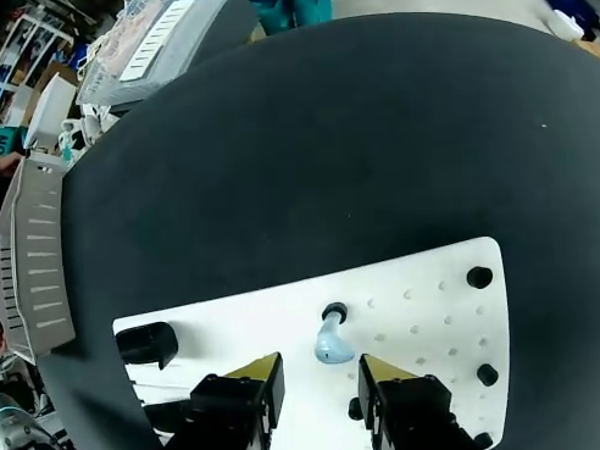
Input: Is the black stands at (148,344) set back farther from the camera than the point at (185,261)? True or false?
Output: false
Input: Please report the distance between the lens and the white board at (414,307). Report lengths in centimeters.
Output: 12.0
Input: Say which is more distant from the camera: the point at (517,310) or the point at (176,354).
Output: point at (176,354)
